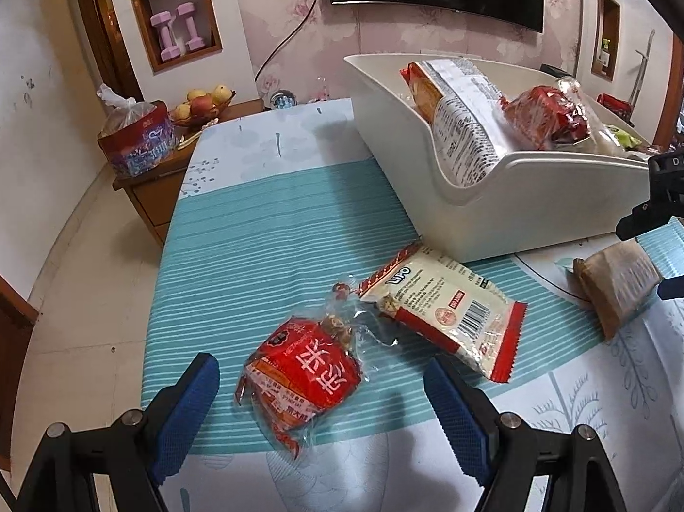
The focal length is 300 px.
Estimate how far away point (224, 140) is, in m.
0.342
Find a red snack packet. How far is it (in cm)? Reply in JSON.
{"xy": [302, 370], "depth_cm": 11.9}
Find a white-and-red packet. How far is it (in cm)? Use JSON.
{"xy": [423, 289], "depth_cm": 14.0}
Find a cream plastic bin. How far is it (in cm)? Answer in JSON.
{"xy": [537, 198], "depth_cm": 12.9}
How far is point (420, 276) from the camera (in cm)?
14.8
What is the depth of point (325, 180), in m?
0.254
